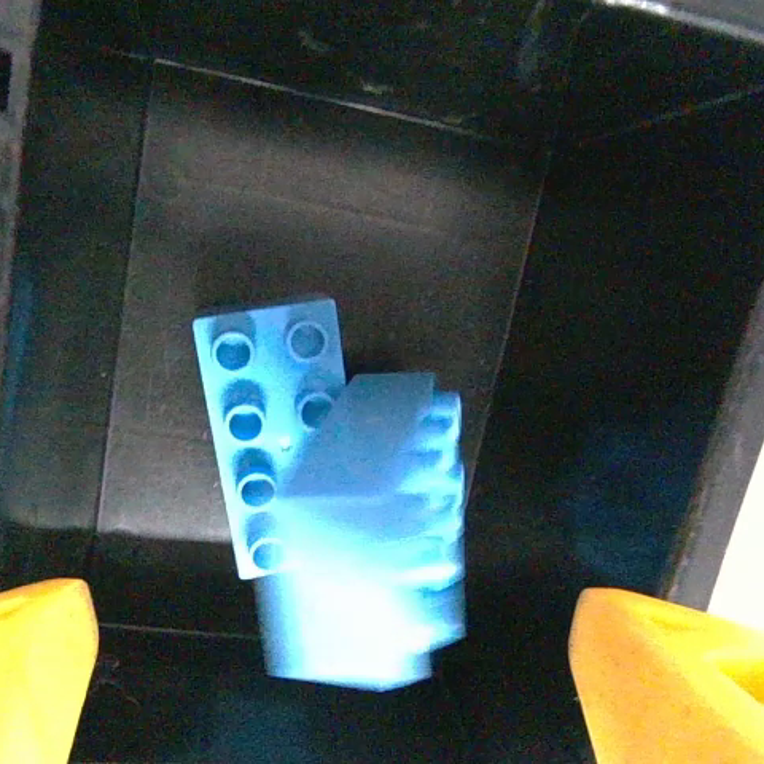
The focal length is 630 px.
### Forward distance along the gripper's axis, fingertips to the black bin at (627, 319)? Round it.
4 cm

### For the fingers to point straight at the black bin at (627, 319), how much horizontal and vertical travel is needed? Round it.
right by 6 cm, up by 3 cm

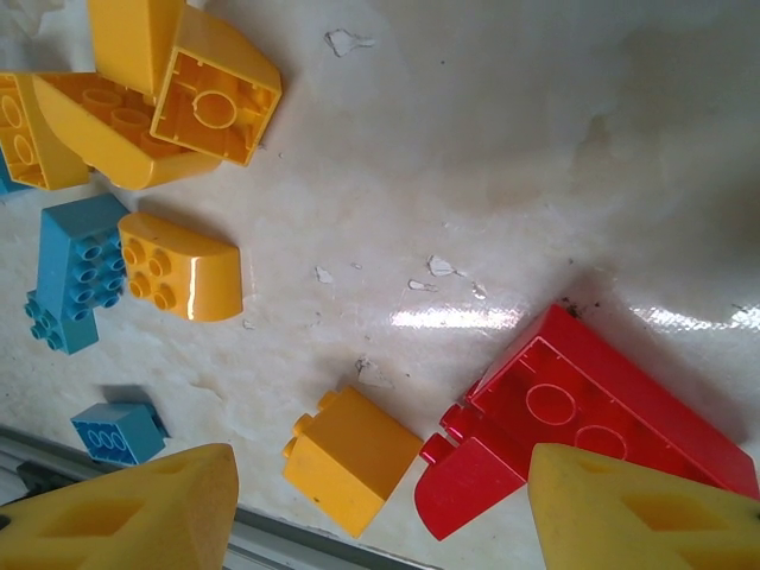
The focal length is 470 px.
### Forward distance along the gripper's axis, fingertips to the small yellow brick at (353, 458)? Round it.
5 cm

